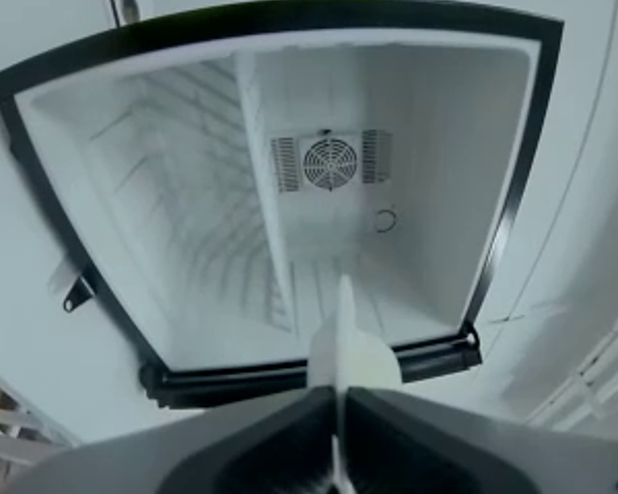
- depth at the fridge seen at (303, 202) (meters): 0.502
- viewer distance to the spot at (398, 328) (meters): 0.426
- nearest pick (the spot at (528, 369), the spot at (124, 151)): spot at (124, 151)
